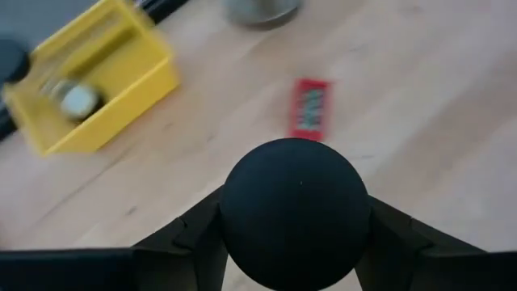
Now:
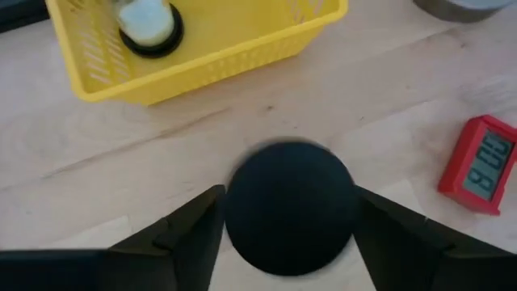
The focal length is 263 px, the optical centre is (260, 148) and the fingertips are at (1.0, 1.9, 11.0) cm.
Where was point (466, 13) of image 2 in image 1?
[277, 21]
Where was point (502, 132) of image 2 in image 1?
[315, 85]
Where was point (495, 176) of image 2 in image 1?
[321, 113]
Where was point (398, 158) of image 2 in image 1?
[260, 126]
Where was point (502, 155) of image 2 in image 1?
[321, 98]
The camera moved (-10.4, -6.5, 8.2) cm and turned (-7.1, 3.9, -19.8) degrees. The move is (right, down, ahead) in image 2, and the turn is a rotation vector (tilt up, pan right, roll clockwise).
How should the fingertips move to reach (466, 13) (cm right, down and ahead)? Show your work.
In image 1: (277, 21)
Lens distortion: small
Without the rotation = (277, 21) rotated by (7.1, -3.9, 19.8) degrees = (310, -9)
Disparity in x = 310 − 466 = -156 px
Pixels from centre = 310 − 260 = 50 px
Depth = (focal length × move right − pixels from centre × move ahead) / disparity = (263 × (-10.4) − 50 × 8.2) / (-156) = (-2735.2 − 410) / (-156) = -3145.2 / (-156) = 20.2 cm
Right of the camera ≈ 16.1 cm
Down from the camera ≈ -10.5 cm
From the fingertips = (right, down, depth) − fingertips = (16.1, -10.5, 20.2) − (1.0, 1.9, 11.0) = (15.1, -12.4, 9.2) cm
If I closed now, would that point be between the fingertips? no
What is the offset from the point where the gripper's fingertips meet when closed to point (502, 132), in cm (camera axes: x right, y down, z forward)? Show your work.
In image 1: (315, 85)
Lens distortion: small
Without the rotation = (315, 85) rotated by (7.1, -3.9, 19.8) degrees = (322, 71)
Disparity in x = 322 − 502 = -180 px
Pixels from centre = 322 − 260 = 62 px
Depth = (focal length × move right − pixels from centre × move ahead) / disparity = (263 × (-10.4) − 62 × 8.2) / (-180) = (-2735.2 − 508.4) / (-180) = -3243.6 / (-180) = 18.0 cm
Right of the camera ≈ 16.8 cm
Down from the camera ≈ -1.1 cm
From the fingertips = (right, down, depth) − fingertips = (16.8, -1.1, 18.0) − (1.0, 1.9, 11.0) = (15.8, -3.0, 7.0) cm
If I closed now, would that point be between the fingertips? no
